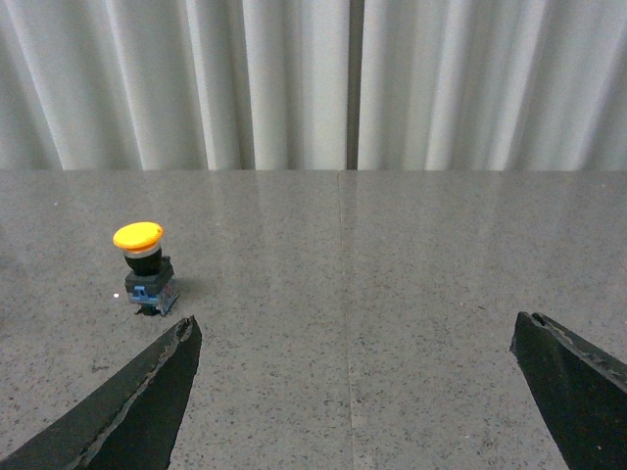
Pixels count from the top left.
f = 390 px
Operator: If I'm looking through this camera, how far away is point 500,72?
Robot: Roughly 24.3 inches
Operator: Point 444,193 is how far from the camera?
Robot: Roughly 22.5 inches
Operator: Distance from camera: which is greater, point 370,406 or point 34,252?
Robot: Point 34,252
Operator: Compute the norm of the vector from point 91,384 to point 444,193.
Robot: Roughly 19.3 inches
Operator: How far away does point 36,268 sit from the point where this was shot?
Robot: Roughly 16.1 inches
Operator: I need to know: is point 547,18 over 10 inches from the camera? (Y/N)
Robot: Y
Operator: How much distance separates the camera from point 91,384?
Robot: Roughly 11.1 inches
